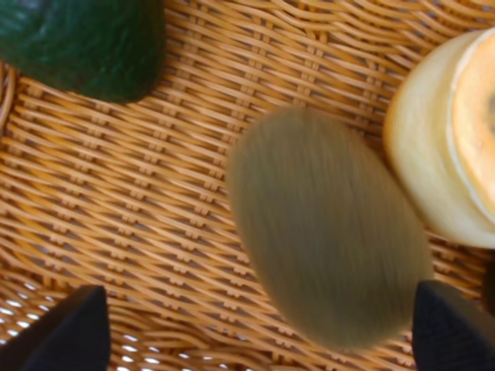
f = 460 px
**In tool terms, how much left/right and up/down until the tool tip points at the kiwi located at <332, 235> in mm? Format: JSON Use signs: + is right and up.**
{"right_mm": 20, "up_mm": 12}

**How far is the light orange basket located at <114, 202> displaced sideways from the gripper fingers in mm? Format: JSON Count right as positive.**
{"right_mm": -57}

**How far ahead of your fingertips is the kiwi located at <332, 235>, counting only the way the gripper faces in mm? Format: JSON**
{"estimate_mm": 17}

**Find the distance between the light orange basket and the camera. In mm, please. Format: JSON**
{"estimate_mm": 186}

